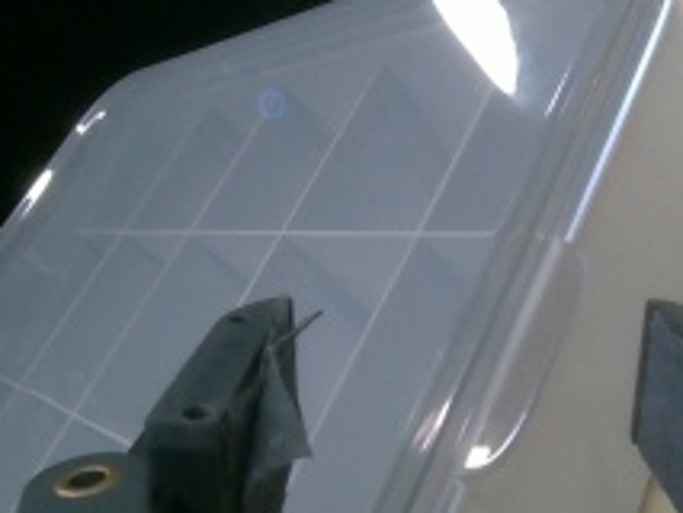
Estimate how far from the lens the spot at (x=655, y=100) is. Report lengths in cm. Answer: 14.6 cm
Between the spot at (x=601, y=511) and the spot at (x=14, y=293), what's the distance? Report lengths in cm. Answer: 26.3 cm
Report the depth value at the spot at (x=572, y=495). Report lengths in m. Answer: 0.140 m
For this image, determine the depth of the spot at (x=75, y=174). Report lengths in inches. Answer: 14.3 in
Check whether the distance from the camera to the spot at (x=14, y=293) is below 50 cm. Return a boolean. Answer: true
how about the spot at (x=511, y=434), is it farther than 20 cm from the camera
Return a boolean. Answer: false
